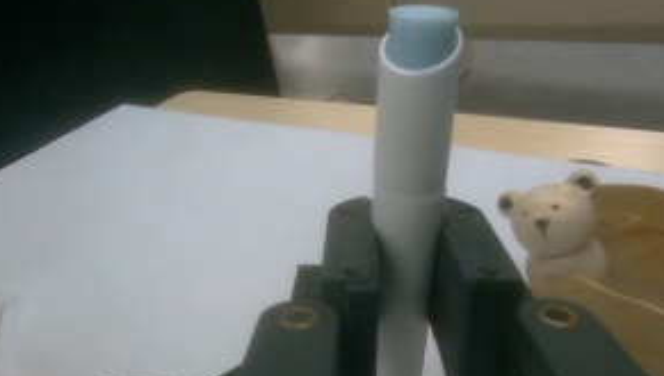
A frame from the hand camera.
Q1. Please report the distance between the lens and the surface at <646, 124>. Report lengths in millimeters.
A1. 1568

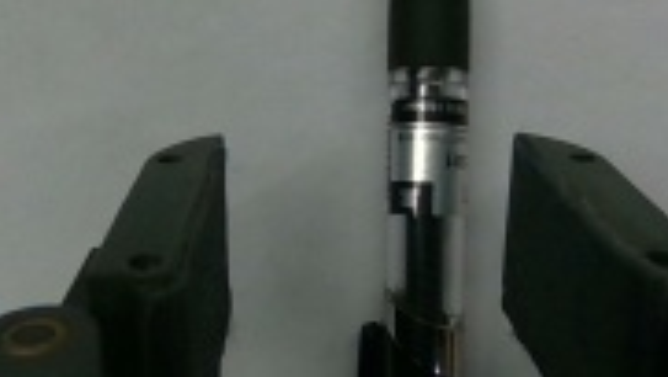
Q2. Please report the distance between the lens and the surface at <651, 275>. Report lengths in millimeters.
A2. 71

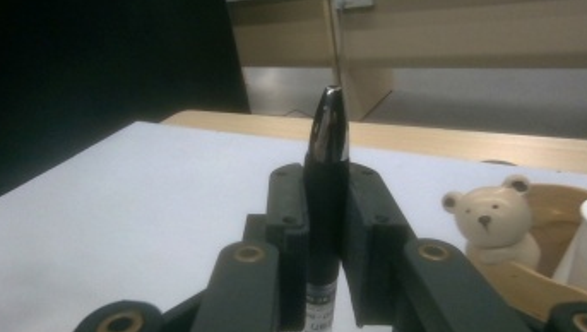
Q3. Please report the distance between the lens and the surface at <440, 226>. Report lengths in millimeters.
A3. 286

